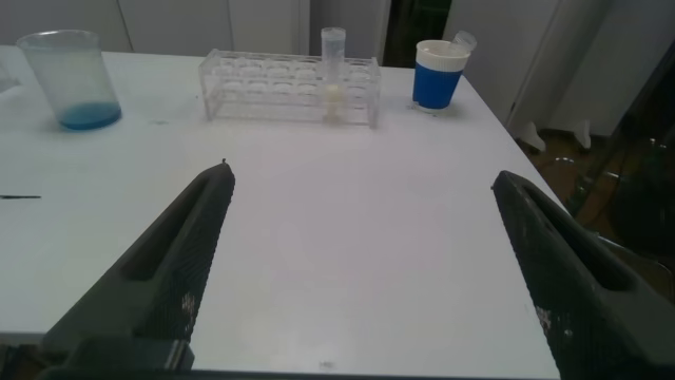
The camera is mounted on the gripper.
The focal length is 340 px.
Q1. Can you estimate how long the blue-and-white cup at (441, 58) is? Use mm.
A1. roughly 101 millimetres

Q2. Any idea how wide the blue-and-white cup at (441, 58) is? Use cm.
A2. roughly 6.6 centimetres

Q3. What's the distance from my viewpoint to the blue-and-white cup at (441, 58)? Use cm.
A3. roughly 47.5 centimetres

